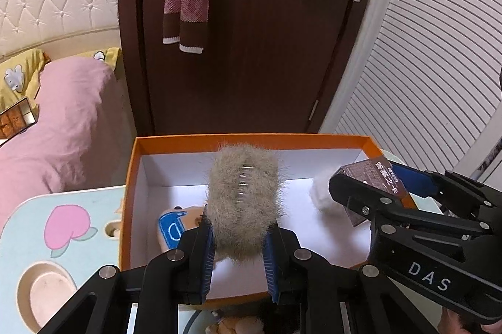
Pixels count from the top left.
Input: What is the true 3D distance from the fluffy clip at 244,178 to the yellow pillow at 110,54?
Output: The distance is about 0.686 m.
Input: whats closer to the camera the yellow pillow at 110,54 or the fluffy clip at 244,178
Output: The fluffy clip is the nearer one.
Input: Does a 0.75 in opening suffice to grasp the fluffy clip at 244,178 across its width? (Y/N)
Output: N
